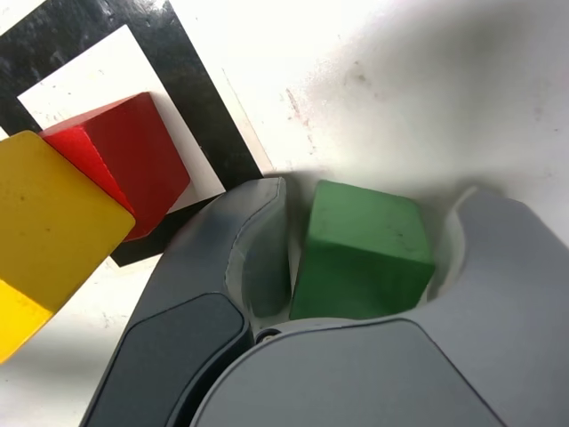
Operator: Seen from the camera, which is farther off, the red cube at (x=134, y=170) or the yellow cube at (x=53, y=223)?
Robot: the red cube
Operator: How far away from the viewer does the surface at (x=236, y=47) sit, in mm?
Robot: ~118 mm
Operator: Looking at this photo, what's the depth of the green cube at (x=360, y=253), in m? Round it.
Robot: ~0.10 m
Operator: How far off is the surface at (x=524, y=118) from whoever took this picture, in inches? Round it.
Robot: ~5 in
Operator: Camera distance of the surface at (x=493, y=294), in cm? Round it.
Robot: ~6 cm
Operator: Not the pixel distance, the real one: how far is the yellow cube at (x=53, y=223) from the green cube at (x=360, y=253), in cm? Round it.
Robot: ~8 cm
